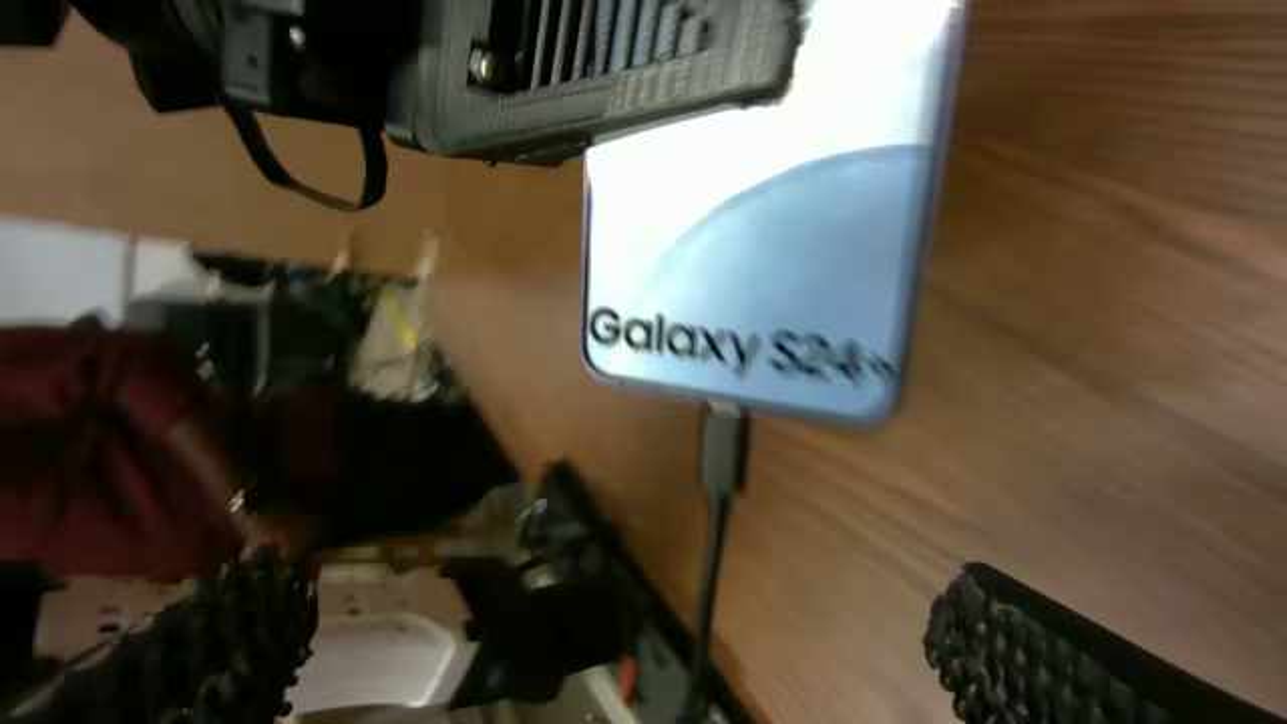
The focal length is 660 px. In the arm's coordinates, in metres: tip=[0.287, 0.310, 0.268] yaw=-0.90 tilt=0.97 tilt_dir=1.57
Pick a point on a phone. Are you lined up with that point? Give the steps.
Phone: at (761, 204)
Where the gripper would land if lowered straight down: (1129, 488)
Gap right in the image ≈ -0.007 m
Gap up in the image ≈ 0.070 m
Image right, in the arm's axes = (cos(yaw), sin(yaw)) = (cos(-0.90), sin(-0.90)) = (0.622, -0.783)
Image up, in the arm's axes = (-sin(yaw), cos(yaw)) = (0.783, 0.622)
Move = gap right × image right + gap up × image up = -0.007 × (0.622, -0.783) + 0.070 × (0.783, 0.622) = (0.050, 0.049) m
Target = tip + move = (0.287, 0.310) + (0.050, 0.049) = (0.337, 0.359) m
Length of the move = √(0.050² + 0.049²) = 0.070 m
Lined up (within 0.02 m)? 0.070 ≥ 0.02, so no
